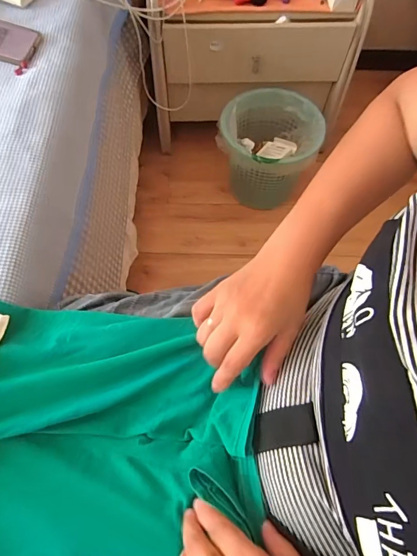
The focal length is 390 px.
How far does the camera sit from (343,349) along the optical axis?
30.6 centimetres

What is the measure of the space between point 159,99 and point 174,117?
112mm

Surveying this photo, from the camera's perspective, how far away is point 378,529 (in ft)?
0.761

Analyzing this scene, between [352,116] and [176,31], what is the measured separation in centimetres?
73.6

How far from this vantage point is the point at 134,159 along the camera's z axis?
36.71 inches

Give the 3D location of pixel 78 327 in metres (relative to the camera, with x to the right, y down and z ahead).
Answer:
(-0.141, 0.050, 0.426)

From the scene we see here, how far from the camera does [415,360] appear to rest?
0.232 meters

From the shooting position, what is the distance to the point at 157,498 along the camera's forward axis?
14.67 inches

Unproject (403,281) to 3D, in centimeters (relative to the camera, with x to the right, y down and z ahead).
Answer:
(12.7, 0.0, 25.7)

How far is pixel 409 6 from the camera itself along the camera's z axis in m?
1.175

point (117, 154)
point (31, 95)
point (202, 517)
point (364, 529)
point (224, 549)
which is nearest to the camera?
point (364, 529)

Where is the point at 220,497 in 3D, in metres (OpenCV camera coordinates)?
(0.010, 0.187, 0.357)

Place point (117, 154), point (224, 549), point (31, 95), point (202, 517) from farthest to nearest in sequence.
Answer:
point (117, 154) → point (31, 95) → point (202, 517) → point (224, 549)

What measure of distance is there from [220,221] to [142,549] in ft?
2.731

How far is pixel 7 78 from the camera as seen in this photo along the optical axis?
58.8cm

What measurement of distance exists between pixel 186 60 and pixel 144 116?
215mm

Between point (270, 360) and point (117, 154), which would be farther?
point (117, 154)

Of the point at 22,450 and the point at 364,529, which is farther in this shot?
the point at 22,450

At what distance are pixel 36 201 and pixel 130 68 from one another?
56.5cm

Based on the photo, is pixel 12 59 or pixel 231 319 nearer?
pixel 231 319

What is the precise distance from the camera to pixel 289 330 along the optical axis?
390 mm

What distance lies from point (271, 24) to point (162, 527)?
0.954 metres

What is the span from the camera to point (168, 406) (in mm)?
411
